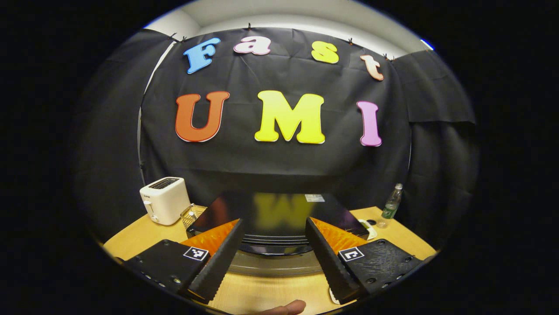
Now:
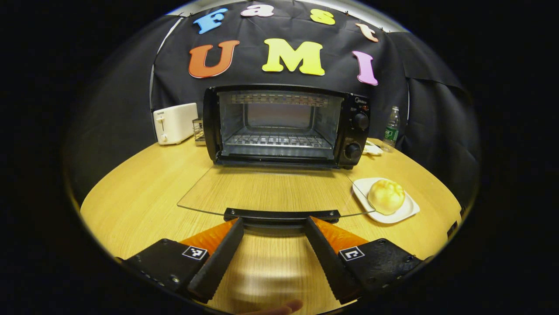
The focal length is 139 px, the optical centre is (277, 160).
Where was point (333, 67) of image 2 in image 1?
[335, 130]
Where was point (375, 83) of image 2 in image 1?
[379, 143]
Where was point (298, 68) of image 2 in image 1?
[296, 136]
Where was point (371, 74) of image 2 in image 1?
[375, 132]
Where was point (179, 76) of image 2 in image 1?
[166, 133]
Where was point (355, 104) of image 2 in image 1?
hidden
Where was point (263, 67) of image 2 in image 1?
[256, 136]
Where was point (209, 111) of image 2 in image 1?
hidden
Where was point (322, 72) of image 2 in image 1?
[322, 139]
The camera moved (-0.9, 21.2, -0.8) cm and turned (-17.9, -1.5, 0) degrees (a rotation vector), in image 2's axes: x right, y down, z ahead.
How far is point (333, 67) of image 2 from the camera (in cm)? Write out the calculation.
In image 1: (335, 130)
Lens distortion: too large to triangulate
Depth by eye ≈ 50.9 cm
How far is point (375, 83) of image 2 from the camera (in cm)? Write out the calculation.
In image 1: (379, 143)
Lens distortion: too large to triangulate
Depth by eye ≈ 51.7 cm
